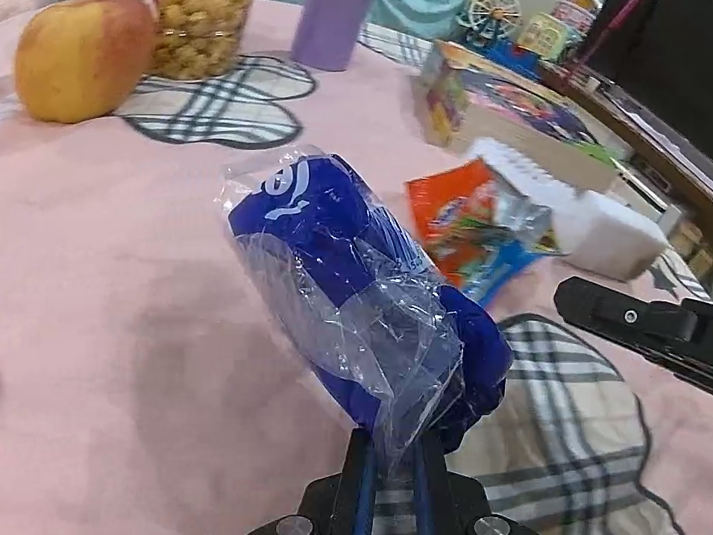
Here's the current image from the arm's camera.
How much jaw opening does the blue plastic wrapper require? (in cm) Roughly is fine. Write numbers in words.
Four centimetres

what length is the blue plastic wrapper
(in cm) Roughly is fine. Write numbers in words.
Nine centimetres

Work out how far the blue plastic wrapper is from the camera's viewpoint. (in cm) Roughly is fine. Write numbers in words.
Eleven centimetres

